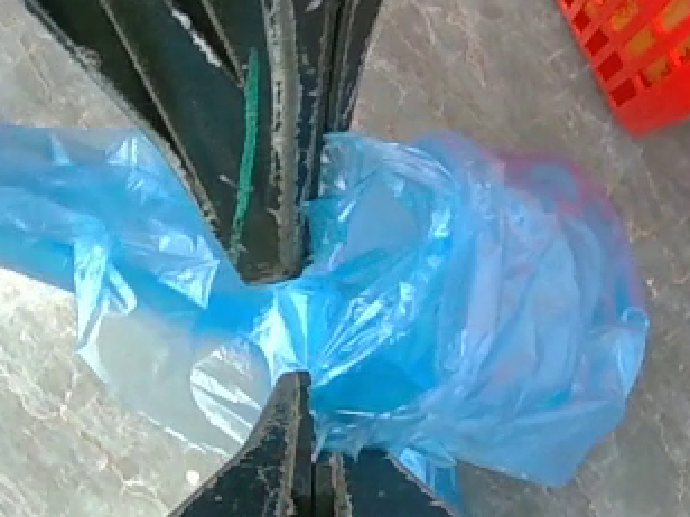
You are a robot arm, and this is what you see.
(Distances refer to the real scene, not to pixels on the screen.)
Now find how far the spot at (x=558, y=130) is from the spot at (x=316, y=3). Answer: 0.380 m
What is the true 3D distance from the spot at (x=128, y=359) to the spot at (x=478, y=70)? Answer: 0.369 m
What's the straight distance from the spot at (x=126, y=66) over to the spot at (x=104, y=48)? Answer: 0.004 m
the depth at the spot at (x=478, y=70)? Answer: 0.483 m
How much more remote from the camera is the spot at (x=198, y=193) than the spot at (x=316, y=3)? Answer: 0.029 m
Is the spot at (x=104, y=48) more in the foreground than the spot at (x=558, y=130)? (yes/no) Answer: yes
